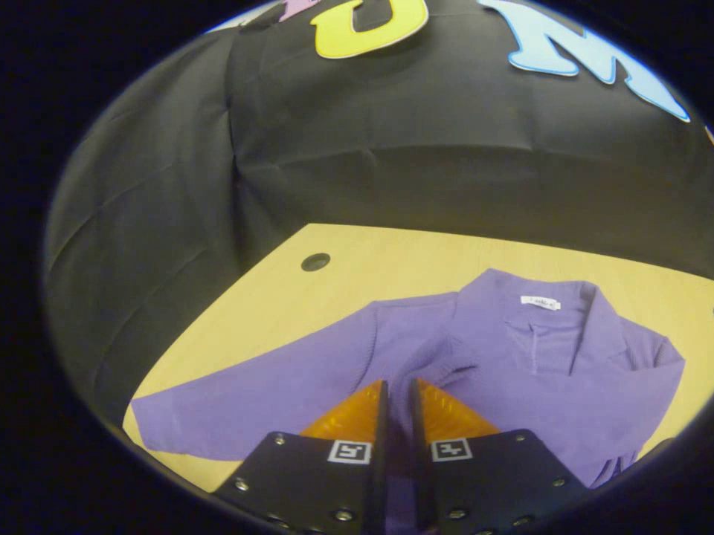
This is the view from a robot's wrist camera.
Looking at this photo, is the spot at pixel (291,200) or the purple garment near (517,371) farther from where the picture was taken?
the spot at pixel (291,200)

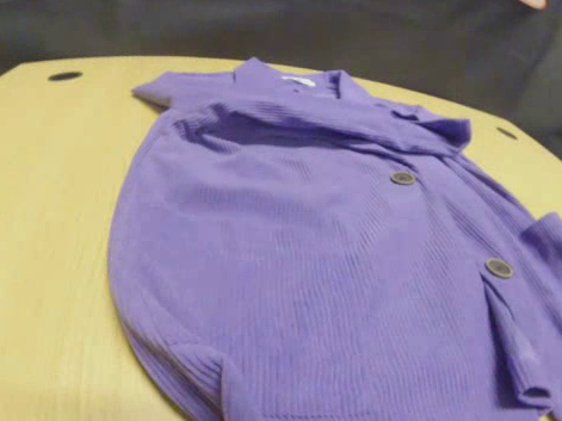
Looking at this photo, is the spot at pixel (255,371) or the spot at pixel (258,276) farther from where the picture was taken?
the spot at pixel (258,276)

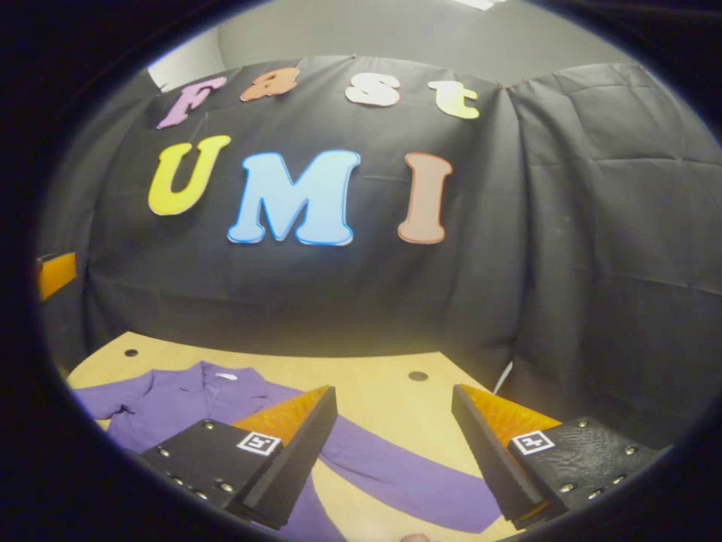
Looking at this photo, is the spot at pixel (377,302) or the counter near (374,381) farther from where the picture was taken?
the spot at pixel (377,302)

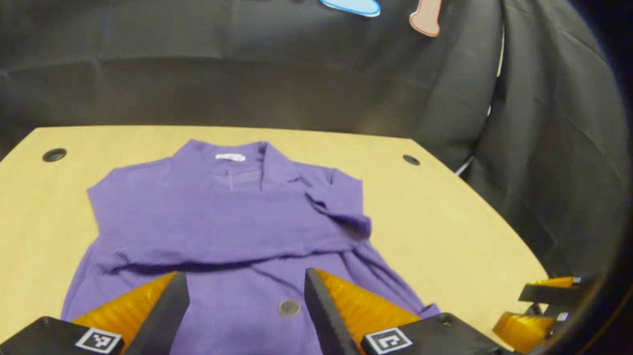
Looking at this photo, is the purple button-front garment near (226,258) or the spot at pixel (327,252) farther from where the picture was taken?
the spot at pixel (327,252)

